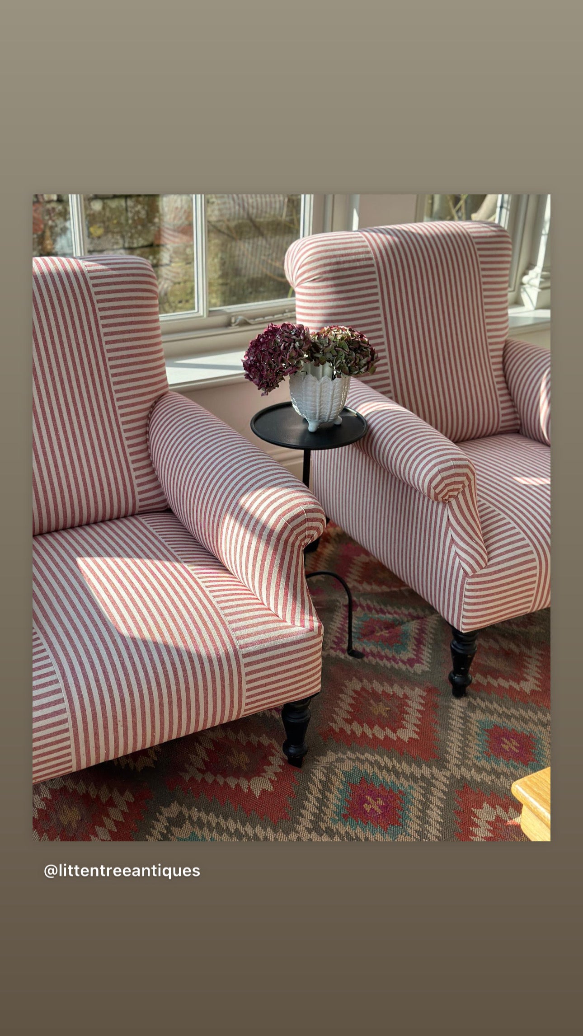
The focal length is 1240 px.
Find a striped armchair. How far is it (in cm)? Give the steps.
Pixel: (153, 542)
Endpoints: (91, 260), (190, 733)
Span in pixels = √((190 - 91)² + (733 - 260)²) = 483 px
Real span ≈ 94.0 cm
Depth = focal length · real span / span in pixels = 1240 · 94.0 / 483 = 241.3 cm
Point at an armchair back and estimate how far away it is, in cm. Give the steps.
Pixel: (93, 390)
Endpoints: (89, 522), (97, 257)
Span in pixels = √((97 - 89)² + (522 - 257)²) = 265 px
Real span ≈ 56.1 cm
Depth = focal length · real span / span in pixels = 1240 · 56.1 / 265 = 262.5 cm
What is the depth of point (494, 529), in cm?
260.7
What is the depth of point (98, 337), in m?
2.633
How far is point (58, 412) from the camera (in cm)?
259.5
